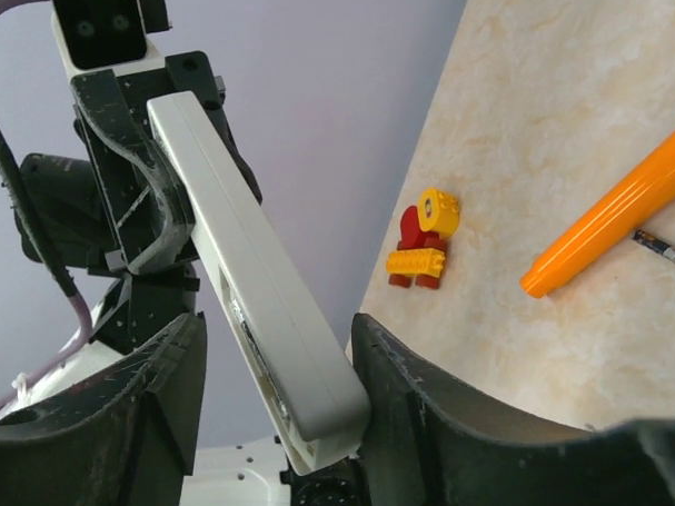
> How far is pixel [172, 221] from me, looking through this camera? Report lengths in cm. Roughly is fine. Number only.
16
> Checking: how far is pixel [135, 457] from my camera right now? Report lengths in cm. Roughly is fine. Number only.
7
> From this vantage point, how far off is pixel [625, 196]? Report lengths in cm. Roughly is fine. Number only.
38
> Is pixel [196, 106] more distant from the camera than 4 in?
yes
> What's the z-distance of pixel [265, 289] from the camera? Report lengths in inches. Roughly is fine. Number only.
5
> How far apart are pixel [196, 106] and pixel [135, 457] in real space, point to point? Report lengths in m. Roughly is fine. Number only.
0.14
